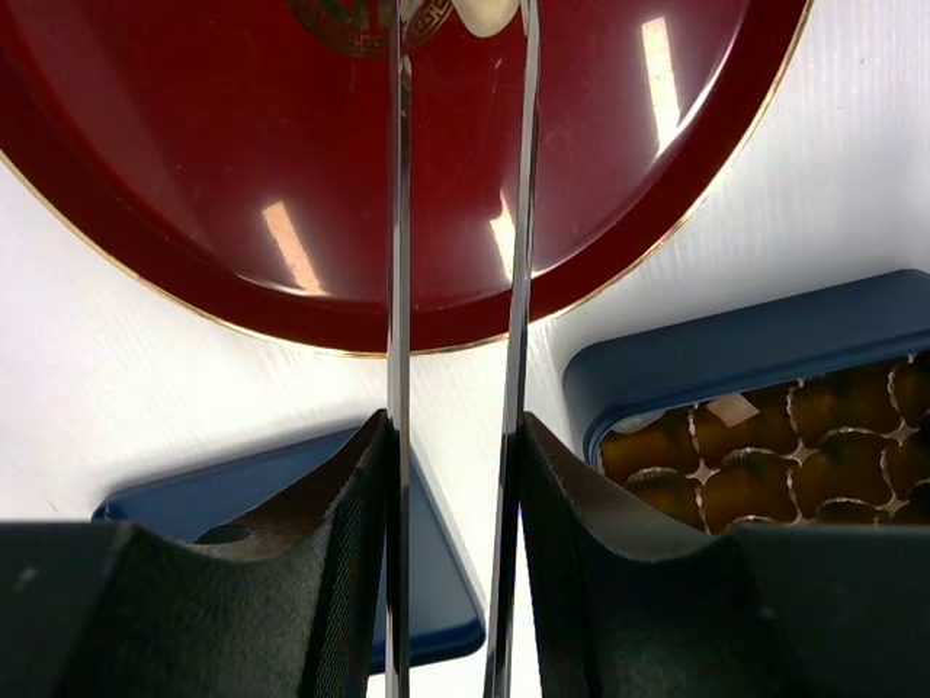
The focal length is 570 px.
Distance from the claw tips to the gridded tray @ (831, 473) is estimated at 0.23m.
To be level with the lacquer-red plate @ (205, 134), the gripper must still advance 0.13m.
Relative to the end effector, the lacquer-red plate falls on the left.
